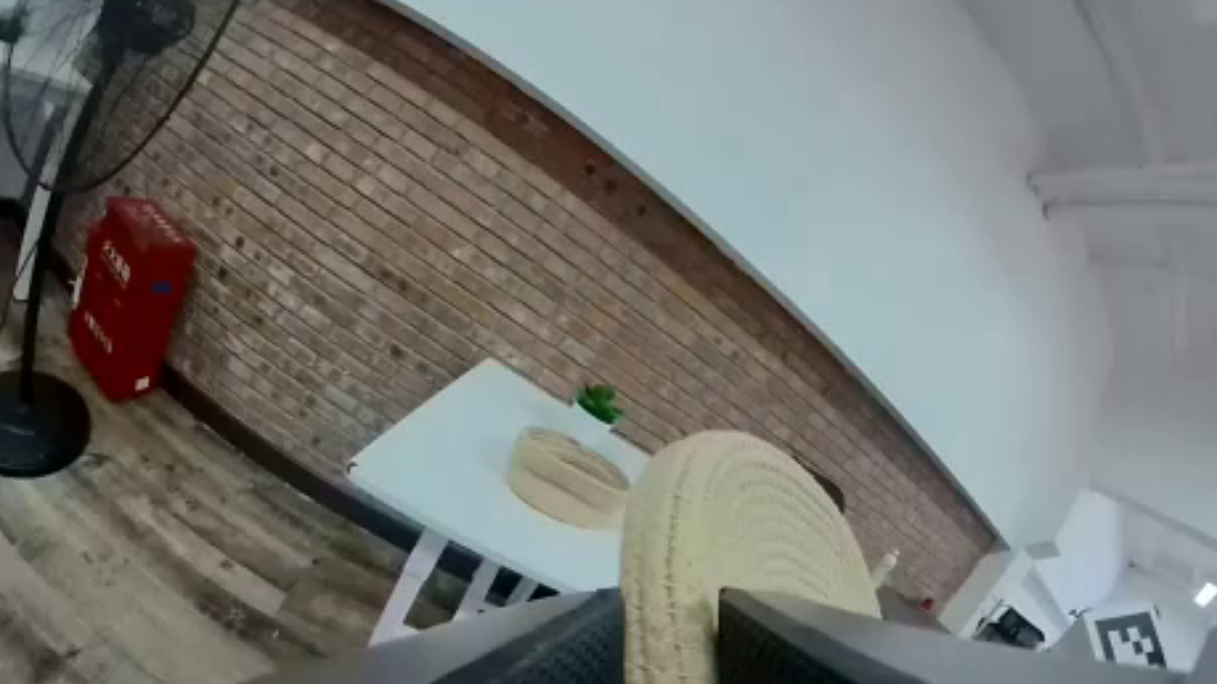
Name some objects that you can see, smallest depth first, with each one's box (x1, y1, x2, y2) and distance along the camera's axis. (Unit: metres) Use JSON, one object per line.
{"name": "round woven tray", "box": [506, 427, 631, 530], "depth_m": 0.578}
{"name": "green potted plant", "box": [575, 384, 623, 429], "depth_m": 0.918}

